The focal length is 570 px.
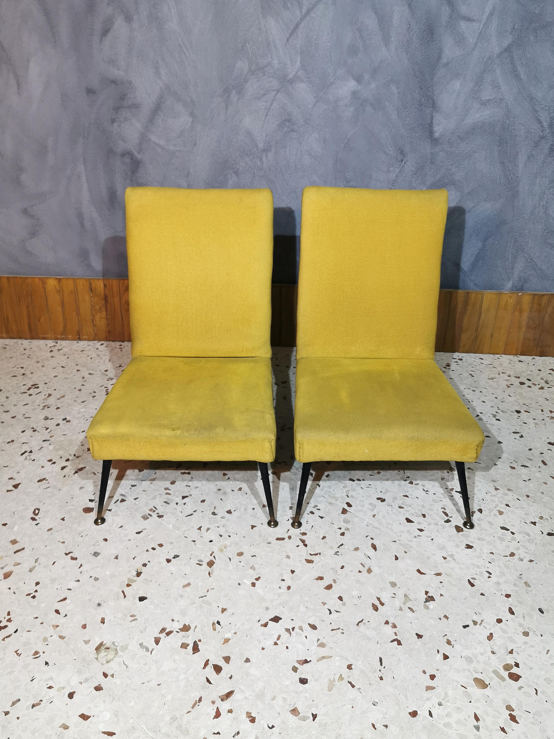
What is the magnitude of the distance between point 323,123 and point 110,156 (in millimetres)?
970

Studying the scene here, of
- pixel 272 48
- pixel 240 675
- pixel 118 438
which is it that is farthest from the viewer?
pixel 272 48

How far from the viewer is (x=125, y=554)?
1663 mm

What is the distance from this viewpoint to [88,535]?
1.73 metres

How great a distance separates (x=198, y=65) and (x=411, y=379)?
160cm

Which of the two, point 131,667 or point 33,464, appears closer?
point 131,667

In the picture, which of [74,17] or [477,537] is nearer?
[477,537]

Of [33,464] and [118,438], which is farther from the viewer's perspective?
[33,464]

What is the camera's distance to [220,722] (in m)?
1.25

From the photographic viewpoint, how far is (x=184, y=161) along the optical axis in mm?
2541

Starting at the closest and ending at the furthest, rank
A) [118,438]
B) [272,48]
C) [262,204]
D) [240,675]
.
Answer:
[240,675], [118,438], [262,204], [272,48]

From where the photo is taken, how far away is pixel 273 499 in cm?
187

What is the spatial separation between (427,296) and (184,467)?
1057 millimetres

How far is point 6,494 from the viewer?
6.19 ft

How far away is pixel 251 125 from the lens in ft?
8.07

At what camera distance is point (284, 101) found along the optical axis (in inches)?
95.1

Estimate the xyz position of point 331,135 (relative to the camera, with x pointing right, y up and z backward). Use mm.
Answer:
(236, 1016, -2461)

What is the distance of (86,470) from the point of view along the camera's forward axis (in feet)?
6.59

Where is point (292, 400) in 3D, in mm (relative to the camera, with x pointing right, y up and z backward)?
(66, -133, -2420)

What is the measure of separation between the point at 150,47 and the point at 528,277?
1.98 metres

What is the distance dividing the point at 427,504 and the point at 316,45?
73.3 inches

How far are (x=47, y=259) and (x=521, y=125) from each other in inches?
89.3

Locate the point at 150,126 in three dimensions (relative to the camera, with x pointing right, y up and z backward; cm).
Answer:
(-56, 107, -250)
